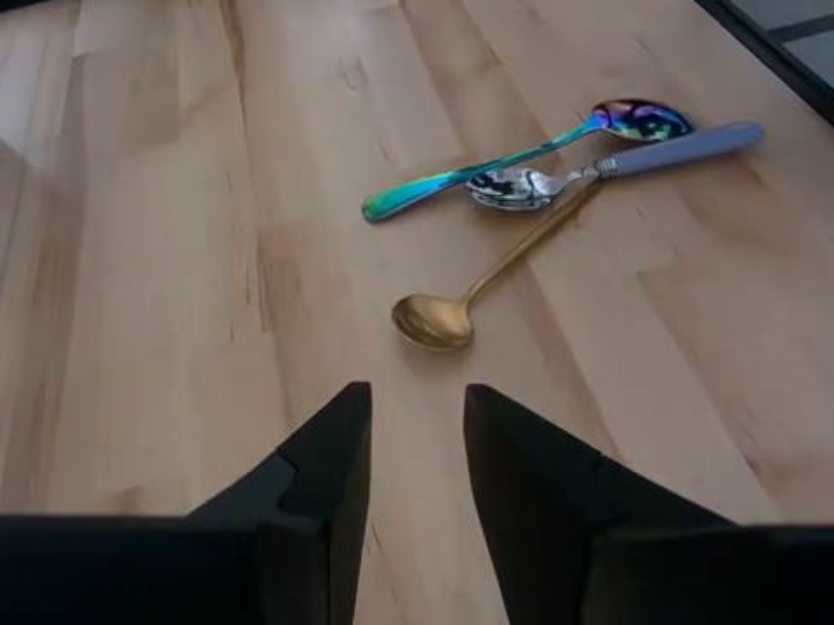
| EE-frame delta to the iridescent spoon at [633, 120] | 13.8 cm to the right, 5.2 cm up, 24.6 cm forward |
| gripper move to the lavender-handled silver spoon at [650, 155] (L/R, U/D, F/B) | 14.1 cm to the right, 3.4 cm up, 22.6 cm forward |
| lateral correction for the gold spoon at [435, 320] | Right |
| the gold spoon at [435, 320] offset from the jaw tips along pointing direction | 15.3 cm |
